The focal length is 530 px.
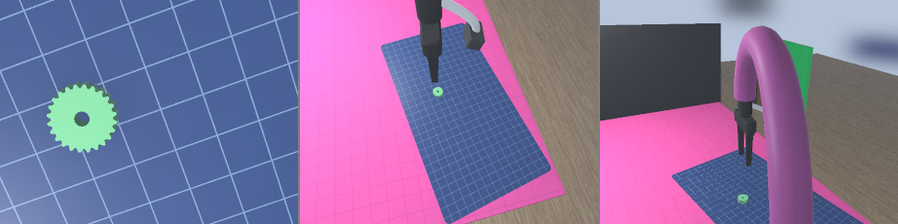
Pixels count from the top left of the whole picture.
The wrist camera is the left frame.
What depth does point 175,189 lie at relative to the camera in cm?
30.1

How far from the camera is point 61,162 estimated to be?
11.76 inches

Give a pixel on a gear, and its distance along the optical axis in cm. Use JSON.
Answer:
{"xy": [77, 127], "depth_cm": 28.2}

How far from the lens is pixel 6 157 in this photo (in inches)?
11.75

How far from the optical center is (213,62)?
0.939 ft

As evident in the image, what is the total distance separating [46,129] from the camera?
0.968 feet

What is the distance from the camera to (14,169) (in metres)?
0.300

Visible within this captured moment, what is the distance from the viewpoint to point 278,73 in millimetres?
287

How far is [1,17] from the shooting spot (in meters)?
0.283

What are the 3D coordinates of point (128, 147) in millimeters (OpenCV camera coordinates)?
(-12, 20, 296)

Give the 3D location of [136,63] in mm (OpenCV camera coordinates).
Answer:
(-7, -26, 287)
